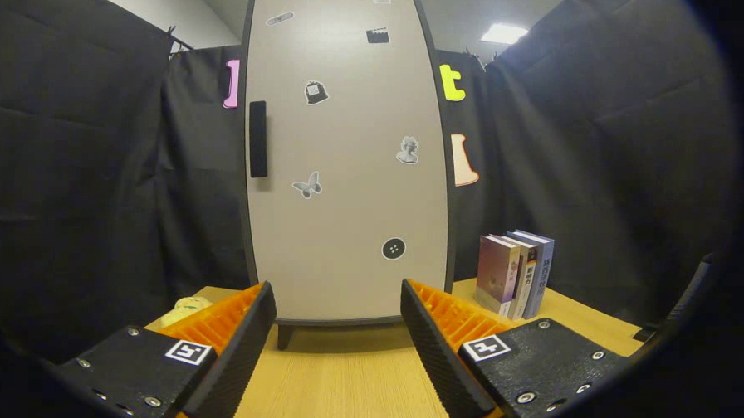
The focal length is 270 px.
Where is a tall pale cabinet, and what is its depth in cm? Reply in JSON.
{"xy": [346, 152], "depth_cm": 43.5}
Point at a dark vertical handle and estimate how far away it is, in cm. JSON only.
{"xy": [257, 139], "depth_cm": 42.7}
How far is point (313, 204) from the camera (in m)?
0.433
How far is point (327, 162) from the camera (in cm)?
43.5
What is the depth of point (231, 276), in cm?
100.7
